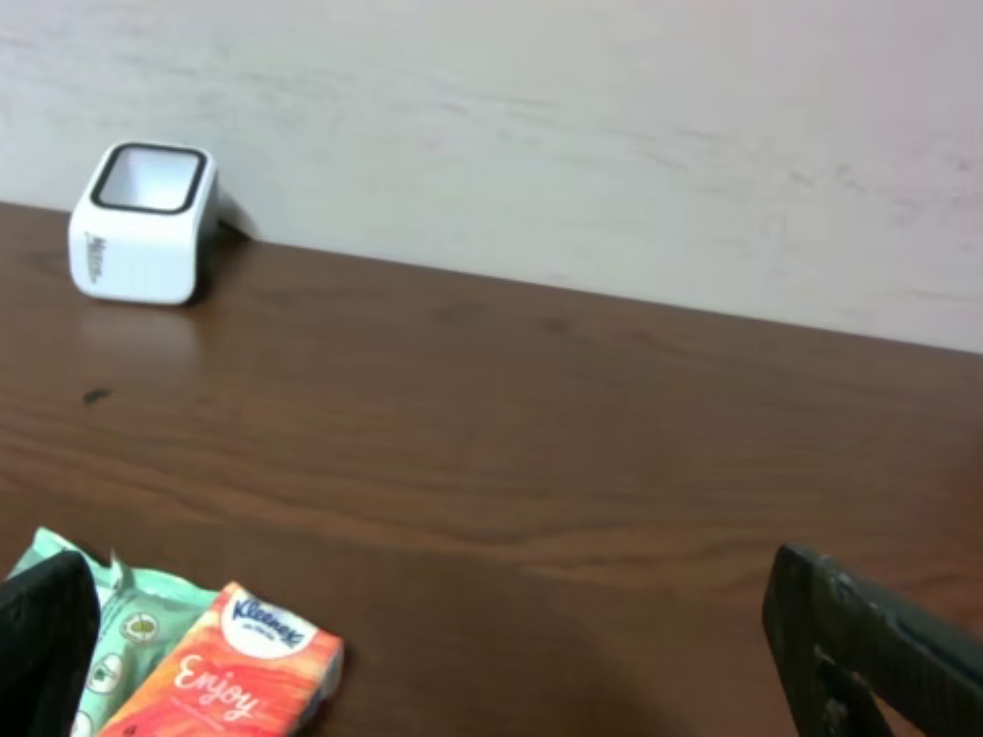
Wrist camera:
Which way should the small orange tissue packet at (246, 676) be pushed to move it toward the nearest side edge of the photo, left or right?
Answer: Left.
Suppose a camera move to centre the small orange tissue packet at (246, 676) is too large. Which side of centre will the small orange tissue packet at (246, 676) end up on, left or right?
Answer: Right.
